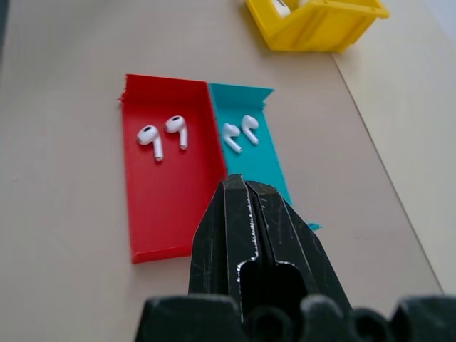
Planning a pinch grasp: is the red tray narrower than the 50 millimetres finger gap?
No

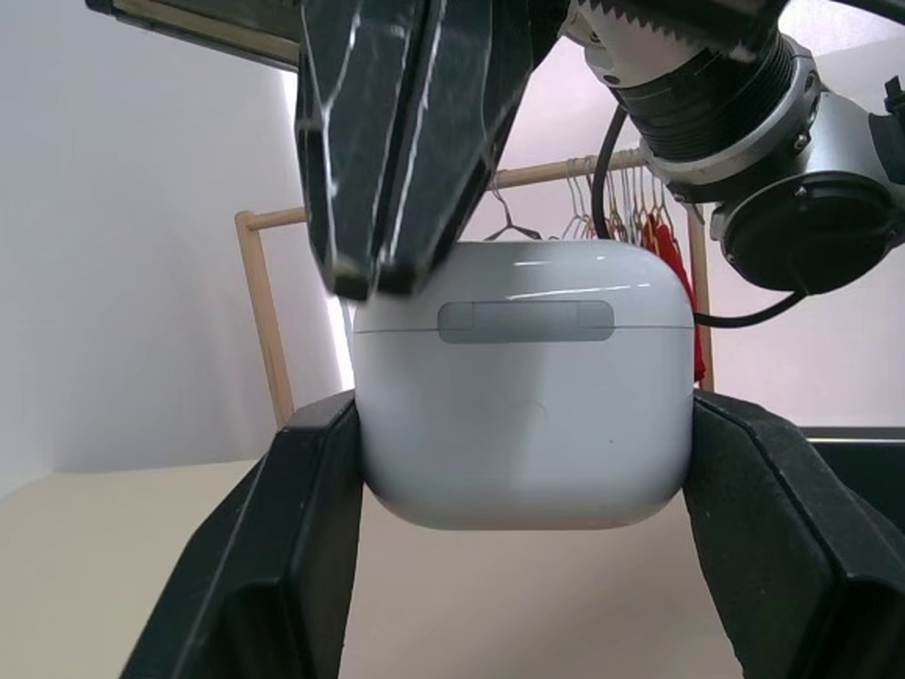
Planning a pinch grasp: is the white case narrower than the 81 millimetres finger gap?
Yes

